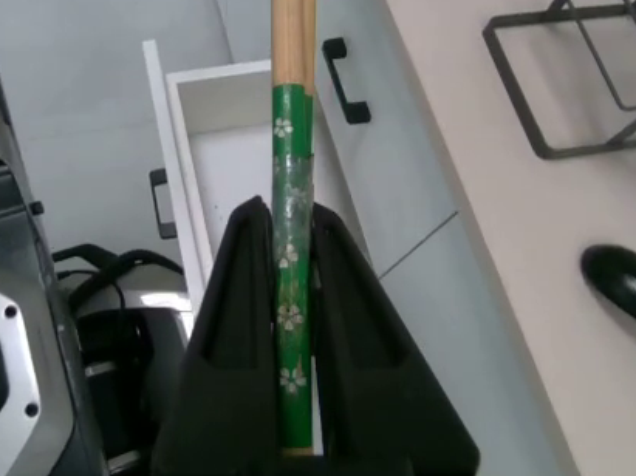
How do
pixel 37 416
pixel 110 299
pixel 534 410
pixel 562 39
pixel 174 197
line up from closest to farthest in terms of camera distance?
pixel 37 416
pixel 534 410
pixel 562 39
pixel 174 197
pixel 110 299

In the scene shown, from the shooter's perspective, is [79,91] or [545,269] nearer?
[545,269]

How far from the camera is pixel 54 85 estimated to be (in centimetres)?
118.8

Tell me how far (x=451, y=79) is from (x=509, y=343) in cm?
18.9

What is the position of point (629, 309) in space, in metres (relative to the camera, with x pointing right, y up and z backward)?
(0.181, -0.042, -0.322)

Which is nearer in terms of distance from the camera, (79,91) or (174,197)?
(174,197)

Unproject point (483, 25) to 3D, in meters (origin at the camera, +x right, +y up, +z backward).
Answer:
(0.126, 0.164, -0.403)

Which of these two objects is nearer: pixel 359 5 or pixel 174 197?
pixel 359 5

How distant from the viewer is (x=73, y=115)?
1.165 m

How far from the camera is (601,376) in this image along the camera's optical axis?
0.320 m

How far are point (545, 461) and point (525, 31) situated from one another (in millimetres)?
306

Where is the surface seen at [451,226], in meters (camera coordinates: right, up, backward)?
(0.097, 0.009, -0.392)

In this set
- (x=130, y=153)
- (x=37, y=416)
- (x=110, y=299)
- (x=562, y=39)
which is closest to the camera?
(x=37, y=416)

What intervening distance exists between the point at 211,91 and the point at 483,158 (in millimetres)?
455

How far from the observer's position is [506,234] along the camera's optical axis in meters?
0.342

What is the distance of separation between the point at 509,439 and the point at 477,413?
0.040m

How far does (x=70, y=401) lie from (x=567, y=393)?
29.1 centimetres

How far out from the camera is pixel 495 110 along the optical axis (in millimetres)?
376

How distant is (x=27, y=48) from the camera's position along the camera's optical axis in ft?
3.995

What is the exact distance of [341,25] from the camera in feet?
1.726

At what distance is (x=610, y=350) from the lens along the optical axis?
12.87 inches

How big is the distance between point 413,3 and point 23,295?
352 millimetres

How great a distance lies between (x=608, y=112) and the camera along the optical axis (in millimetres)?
389
